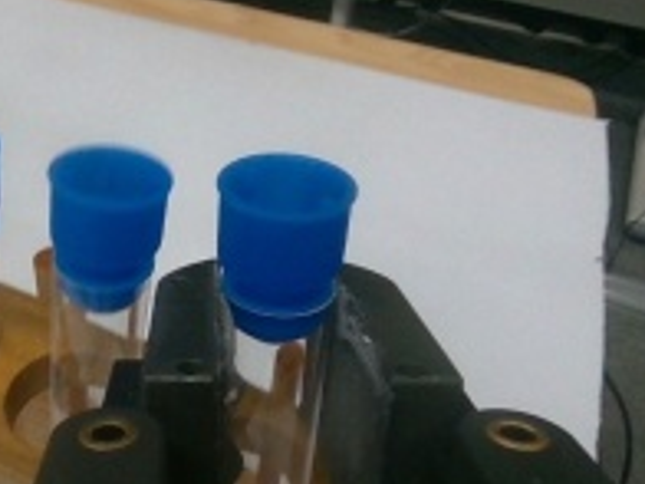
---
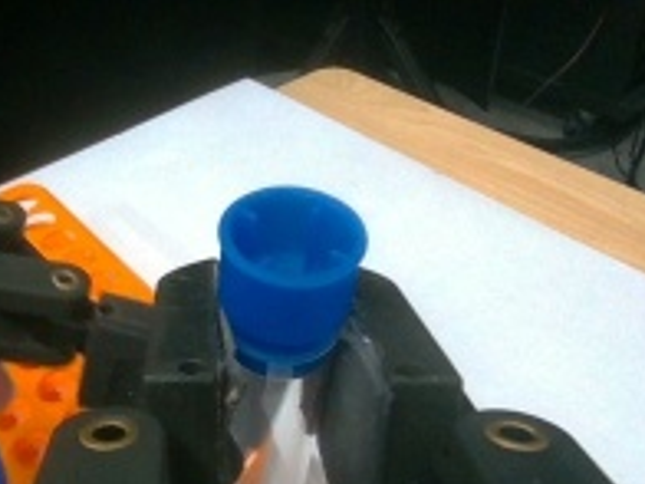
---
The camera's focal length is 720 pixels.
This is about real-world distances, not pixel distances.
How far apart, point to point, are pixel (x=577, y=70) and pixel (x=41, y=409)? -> The distance from pixel (x=577, y=70) to pixel (x=41, y=409) is 1.491 m.
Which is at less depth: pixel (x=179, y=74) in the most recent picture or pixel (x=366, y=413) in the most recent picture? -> Comparing pixel (x=179, y=74) in the most recent picture with pixel (x=366, y=413) in the most recent picture, the nearer to the camera is pixel (x=366, y=413) in the most recent picture.
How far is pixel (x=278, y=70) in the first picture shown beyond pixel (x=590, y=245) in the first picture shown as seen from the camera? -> Along the optical axis, pixel (x=278, y=70) in the first picture shown is offset behind pixel (x=590, y=245) in the first picture shown by 0.090 m.
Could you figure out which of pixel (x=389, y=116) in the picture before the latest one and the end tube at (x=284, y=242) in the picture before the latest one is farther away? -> When pixel (x=389, y=116) in the picture before the latest one and the end tube at (x=284, y=242) in the picture before the latest one are compared by camera distance, the farther is pixel (x=389, y=116) in the picture before the latest one.
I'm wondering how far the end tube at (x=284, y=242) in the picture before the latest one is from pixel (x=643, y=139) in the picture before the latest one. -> Measured point to point, pixel (x=643, y=139) in the picture before the latest one and the end tube at (x=284, y=242) in the picture before the latest one are 1.762 m apart.
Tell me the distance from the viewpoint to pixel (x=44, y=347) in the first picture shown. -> The depth of pixel (x=44, y=347) in the first picture shown is 0.120 m.
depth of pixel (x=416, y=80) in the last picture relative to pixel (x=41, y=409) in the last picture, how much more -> Depth-wise, pixel (x=416, y=80) in the last picture exceeds pixel (x=41, y=409) in the last picture by 1.327 m.
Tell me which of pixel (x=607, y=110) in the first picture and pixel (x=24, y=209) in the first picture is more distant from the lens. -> Given pixel (x=607, y=110) in the first picture and pixel (x=24, y=209) in the first picture, the farther one from the lens is pixel (x=607, y=110) in the first picture.
